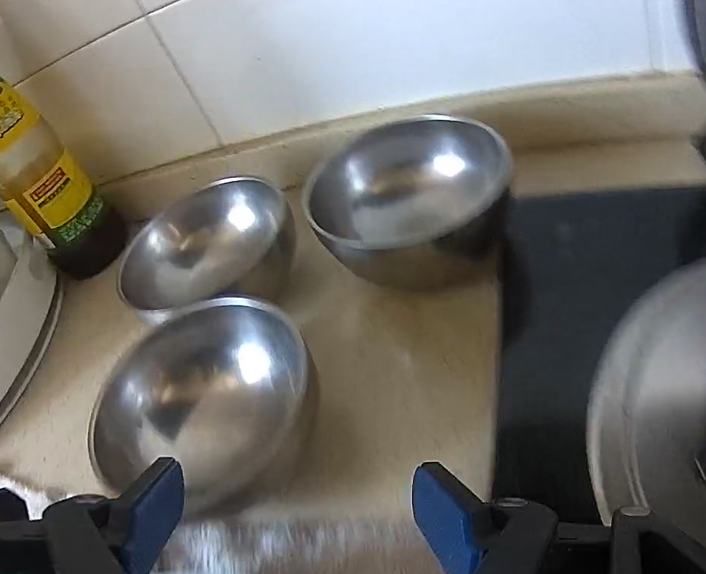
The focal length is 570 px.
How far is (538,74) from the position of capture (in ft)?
1.16

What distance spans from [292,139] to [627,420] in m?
0.30

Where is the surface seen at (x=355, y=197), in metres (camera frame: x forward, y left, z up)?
(0.336, -0.002, 0.053)

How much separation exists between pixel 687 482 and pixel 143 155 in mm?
452

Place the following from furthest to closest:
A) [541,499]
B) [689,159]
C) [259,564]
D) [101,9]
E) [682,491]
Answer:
1. [101,9]
2. [689,159]
3. [259,564]
4. [541,499]
5. [682,491]

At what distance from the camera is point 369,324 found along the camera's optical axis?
1.042 feet

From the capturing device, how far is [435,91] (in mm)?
378

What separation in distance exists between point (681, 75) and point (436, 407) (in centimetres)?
27.8

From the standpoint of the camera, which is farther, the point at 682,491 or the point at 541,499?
the point at 541,499

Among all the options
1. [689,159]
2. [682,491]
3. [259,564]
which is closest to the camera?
[682,491]

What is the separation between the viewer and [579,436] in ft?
0.74

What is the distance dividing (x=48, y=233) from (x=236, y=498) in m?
0.32

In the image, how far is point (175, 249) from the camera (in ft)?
1.21

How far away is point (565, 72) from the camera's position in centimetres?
34.6

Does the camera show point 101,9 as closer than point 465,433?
No

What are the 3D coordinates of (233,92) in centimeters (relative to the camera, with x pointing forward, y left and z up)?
(40.3, 8.6, 14.7)

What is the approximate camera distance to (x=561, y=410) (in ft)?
0.78

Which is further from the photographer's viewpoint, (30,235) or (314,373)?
(30,235)

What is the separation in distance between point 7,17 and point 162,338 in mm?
313

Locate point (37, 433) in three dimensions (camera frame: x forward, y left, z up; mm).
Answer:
(347, 222, -101)

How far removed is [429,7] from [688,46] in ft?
0.58

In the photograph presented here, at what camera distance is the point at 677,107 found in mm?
327

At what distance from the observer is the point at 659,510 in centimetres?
18.5
